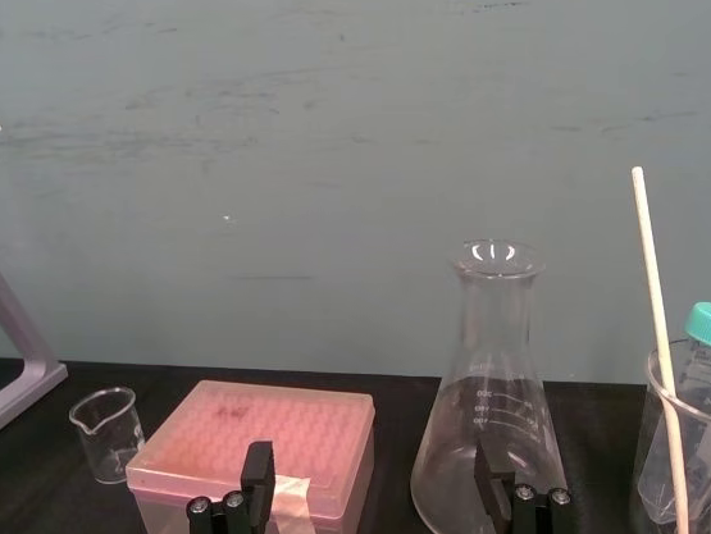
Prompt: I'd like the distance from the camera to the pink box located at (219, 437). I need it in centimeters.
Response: 27.6

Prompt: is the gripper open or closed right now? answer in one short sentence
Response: the gripper is open, with a wide gap between its two black fingers.

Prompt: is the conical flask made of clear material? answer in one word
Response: yes

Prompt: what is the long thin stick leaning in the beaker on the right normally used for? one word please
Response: stirring

